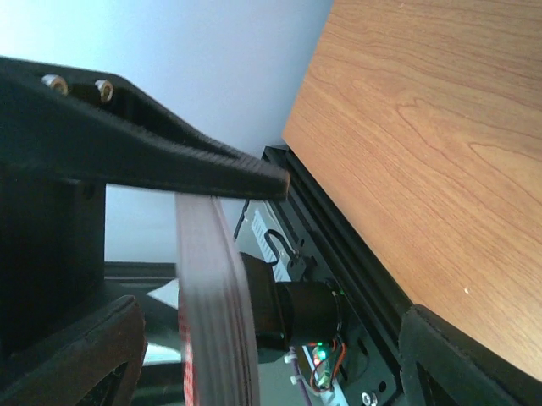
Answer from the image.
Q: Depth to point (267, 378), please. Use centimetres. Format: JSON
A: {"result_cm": 46.0}
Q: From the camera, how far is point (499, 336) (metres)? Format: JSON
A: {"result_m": 0.202}
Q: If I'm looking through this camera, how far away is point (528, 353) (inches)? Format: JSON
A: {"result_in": 7.4}
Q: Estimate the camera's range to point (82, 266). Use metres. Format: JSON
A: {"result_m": 0.132}
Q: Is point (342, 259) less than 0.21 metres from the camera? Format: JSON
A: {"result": false}
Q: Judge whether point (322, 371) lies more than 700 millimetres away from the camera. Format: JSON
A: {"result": false}
